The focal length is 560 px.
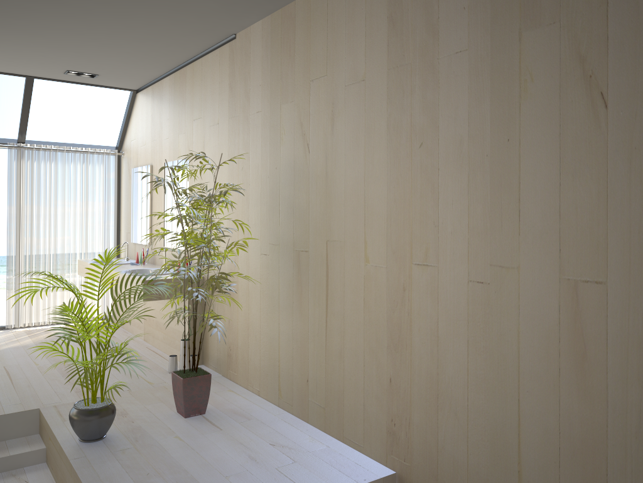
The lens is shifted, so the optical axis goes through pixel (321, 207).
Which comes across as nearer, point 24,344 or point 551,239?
point 551,239

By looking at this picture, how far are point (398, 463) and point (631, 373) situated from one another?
137 cm

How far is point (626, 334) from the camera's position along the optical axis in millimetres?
1941

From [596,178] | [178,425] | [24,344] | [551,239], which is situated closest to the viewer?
[596,178]

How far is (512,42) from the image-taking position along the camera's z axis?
7.66ft

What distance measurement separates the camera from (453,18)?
260 centimetres

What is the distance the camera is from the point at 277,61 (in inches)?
154

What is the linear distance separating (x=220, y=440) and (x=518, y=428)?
176 cm

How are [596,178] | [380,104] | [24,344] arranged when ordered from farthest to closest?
[24,344], [380,104], [596,178]

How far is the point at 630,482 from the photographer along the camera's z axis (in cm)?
192

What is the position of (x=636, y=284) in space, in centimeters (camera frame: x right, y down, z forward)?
(109, 26, 192)

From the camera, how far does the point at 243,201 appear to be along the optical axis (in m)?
4.29

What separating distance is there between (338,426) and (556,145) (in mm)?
2065

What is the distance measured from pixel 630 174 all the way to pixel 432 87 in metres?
1.04

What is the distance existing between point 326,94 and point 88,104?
47.6 ft

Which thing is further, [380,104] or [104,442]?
[104,442]

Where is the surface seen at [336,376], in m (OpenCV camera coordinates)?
(0.09, 1.00, 3.30)

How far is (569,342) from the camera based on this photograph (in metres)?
2.11

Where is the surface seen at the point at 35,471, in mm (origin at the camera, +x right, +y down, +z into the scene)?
(-1757, 1619, 3415)

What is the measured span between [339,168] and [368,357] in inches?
43.1

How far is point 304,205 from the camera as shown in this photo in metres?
3.60

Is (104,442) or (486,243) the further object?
(104,442)

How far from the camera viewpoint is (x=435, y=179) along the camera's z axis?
2677mm
